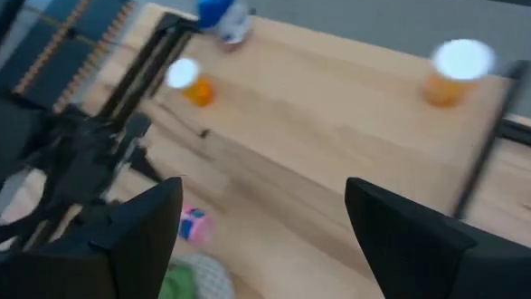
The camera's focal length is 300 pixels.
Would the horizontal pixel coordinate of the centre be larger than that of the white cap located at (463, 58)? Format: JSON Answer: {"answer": "no"}
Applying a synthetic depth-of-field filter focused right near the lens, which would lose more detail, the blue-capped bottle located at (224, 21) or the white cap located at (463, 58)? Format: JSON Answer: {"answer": "the blue-capped bottle"}
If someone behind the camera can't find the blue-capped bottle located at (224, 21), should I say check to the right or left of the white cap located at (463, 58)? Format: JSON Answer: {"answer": "left"}
